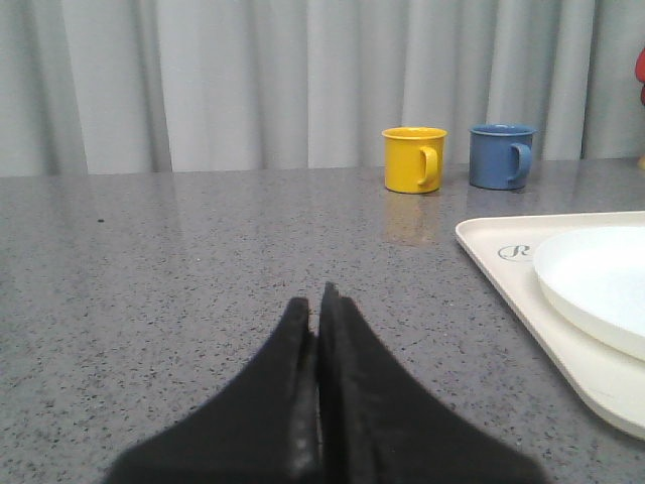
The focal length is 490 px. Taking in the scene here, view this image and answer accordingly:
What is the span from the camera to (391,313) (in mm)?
319

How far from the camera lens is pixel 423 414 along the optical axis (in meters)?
0.069

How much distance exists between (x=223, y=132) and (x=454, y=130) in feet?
1.102

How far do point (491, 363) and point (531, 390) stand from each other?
0.026 meters

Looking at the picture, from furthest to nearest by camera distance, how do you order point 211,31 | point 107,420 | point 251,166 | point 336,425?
1. point 251,166
2. point 211,31
3. point 107,420
4. point 336,425

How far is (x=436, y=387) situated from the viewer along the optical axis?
0.249 meters

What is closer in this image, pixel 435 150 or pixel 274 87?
pixel 435 150

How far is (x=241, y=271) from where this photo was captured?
38.7cm

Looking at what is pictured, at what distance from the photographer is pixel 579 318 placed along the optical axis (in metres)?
0.283

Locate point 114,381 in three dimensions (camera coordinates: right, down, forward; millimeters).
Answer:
(-110, 85, 262)

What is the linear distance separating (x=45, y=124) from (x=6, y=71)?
0.268 ft

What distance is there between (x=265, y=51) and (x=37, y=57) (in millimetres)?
311

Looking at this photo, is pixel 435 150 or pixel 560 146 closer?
pixel 435 150

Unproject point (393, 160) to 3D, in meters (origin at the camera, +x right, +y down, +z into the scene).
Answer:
(0.082, -0.068, 0.574)

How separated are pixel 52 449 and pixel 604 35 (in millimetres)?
774

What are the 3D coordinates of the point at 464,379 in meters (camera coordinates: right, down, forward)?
(0.072, 0.082, 0.254)

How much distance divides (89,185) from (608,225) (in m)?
0.613

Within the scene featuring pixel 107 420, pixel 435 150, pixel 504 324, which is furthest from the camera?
pixel 435 150

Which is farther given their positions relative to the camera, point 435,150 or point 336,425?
point 435,150

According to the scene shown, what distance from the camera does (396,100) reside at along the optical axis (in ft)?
2.341

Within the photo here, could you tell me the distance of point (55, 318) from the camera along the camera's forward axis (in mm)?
328

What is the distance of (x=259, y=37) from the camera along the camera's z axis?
0.677 m

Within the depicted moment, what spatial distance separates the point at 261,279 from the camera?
1.221 feet
